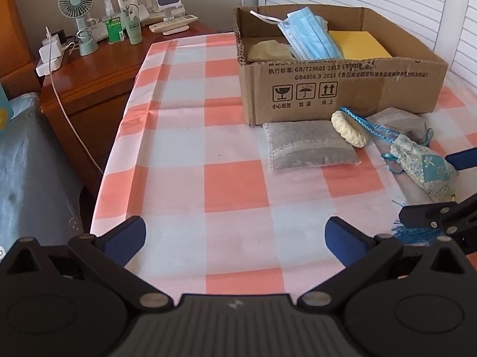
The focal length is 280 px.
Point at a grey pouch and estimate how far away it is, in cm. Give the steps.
Pixel: (309, 142)
Edges: (269, 146), (344, 140)
Size in pixels = √((344 − 269)² + (146 − 140)²) = 75 px
Real size ≈ 7.4 cm
Depth = focal length × real size / size in pixels = 280 × 7.4 / 75 = 27.6 cm
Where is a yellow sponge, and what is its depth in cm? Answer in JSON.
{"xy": [357, 45], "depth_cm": 33.0}
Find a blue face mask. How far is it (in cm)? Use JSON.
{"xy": [303, 30], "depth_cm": 31.6}
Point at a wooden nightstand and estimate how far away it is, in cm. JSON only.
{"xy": [94, 84], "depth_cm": 52.7}
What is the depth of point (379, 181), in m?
0.23
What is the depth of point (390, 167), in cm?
24.2
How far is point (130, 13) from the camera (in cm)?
59.2
